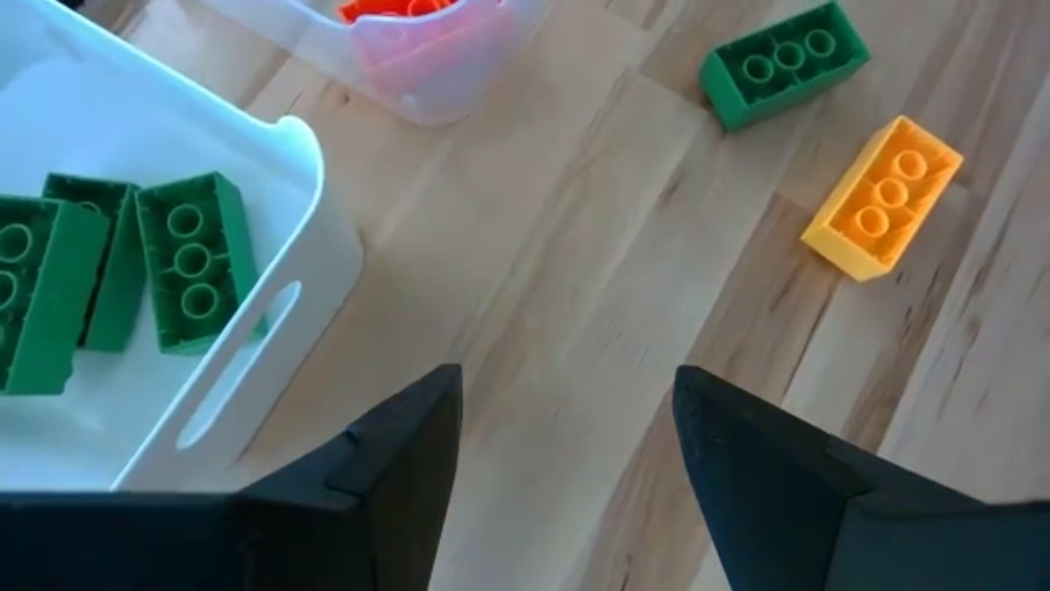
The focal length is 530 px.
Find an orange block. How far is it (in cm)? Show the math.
Location: (881, 191)
Edges: (835, 266), (930, 135)
Size in pixels = sqrt((930 - 835)^2 + (266 - 135)^2) = 162 px
True size ≈ 6.8 cm
Depth = focal length * true size / size in pixels = 530 * 6.8 / 162 = 22.2 cm
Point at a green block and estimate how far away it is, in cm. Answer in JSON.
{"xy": [785, 61], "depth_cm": 23.6}
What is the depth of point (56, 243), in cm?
17.5
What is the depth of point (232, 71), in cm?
24.3
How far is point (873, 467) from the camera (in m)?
0.066
